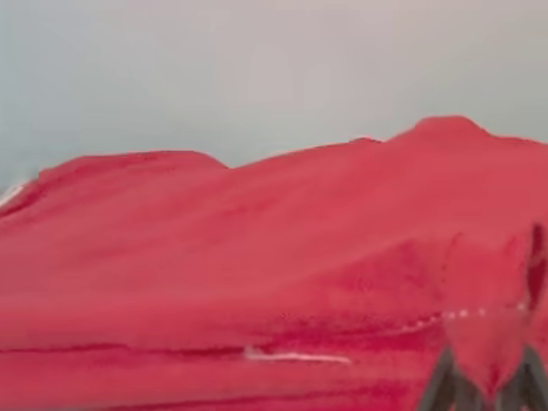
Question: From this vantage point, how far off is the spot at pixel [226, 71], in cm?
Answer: about 58.3 cm

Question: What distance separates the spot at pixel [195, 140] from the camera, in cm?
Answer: about 65.4 cm

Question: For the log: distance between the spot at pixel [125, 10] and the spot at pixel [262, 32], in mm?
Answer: about 112 mm

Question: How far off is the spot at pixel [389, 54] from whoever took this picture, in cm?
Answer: about 50.2 cm

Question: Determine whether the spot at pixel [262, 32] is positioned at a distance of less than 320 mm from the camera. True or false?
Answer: false

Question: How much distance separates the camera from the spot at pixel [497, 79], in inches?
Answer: about 18.7 in

